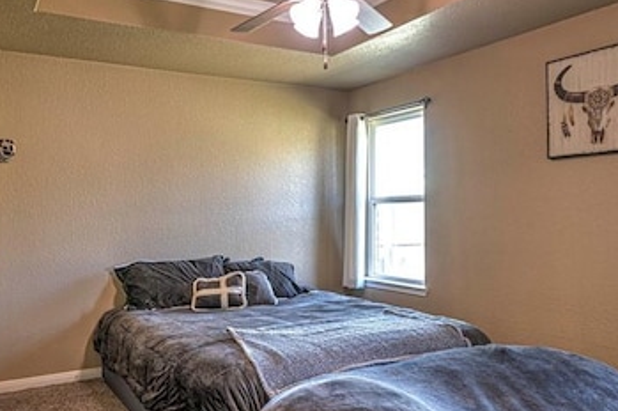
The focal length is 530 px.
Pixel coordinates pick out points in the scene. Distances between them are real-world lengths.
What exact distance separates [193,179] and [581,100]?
273 cm

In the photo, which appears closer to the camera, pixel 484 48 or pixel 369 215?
pixel 484 48

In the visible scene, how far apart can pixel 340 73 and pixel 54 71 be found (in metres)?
2.28

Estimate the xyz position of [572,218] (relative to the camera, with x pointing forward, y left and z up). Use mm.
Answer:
(3564, -1606, -101)

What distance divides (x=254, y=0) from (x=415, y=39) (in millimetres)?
1129

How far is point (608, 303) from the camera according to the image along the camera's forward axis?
335cm

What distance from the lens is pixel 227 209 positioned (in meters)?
4.52

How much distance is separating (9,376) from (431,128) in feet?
12.1

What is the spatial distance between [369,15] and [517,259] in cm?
198

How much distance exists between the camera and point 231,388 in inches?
86.7

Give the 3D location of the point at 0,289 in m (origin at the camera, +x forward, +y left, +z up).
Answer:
(3.47, 2.18, -0.59)

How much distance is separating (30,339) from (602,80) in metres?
4.04

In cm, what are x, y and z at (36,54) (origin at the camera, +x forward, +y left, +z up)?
(371, 196, 108)

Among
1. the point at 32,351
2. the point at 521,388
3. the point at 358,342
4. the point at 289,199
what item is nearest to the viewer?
the point at 521,388

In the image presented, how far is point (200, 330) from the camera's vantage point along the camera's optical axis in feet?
9.49

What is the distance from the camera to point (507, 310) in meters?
3.88

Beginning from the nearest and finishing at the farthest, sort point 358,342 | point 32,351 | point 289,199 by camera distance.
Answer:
1. point 358,342
2. point 32,351
3. point 289,199

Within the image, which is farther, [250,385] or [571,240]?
[571,240]

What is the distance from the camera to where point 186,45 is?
372 cm

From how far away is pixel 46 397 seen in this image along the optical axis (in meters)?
3.30

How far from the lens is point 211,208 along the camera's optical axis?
14.6 ft

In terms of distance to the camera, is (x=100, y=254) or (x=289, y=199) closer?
(x=100, y=254)

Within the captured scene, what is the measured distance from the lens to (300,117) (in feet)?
16.4
